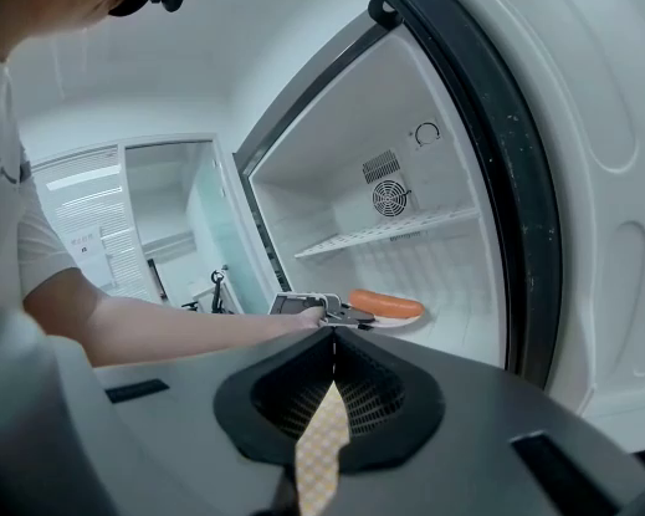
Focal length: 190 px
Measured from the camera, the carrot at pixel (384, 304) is 0.36 metres away.
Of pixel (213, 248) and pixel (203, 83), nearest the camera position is pixel (203, 83).
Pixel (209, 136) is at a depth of 1.51 metres.
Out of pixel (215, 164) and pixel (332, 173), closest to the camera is pixel (332, 173).
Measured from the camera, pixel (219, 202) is 1.84 metres away.
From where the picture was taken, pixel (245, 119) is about 1.45 metres away.
